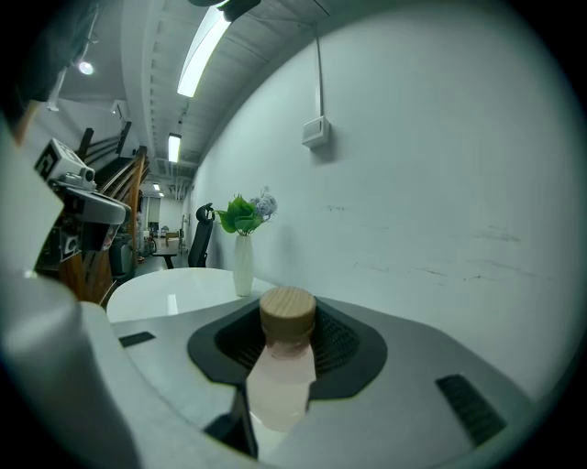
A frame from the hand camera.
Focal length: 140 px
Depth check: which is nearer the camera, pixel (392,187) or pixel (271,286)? Comparing pixel (392,187) and pixel (271,286), the smaller distance from the camera belongs to pixel (392,187).
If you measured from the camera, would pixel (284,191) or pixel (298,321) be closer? Looking at pixel (284,191) and pixel (298,321), what sits nearer the lens is pixel (298,321).
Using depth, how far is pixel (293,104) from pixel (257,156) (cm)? The direct distance between pixel (293,104) and pixel (257,156) works out to 35 centimetres.
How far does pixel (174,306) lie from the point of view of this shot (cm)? Pixel (174,306) appears at a camera distance of 31 centimetres.
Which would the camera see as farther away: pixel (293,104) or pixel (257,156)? Of pixel (293,104) and pixel (257,156), the one sitting further away is pixel (257,156).
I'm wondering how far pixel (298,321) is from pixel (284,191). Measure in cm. Straight-line distance, pixel (284,191) to pixel (298,321): 54 centimetres.
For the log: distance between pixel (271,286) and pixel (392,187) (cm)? Measured in 3D, the distance from pixel (271,286) to pixel (392,187) is 56 centimetres.
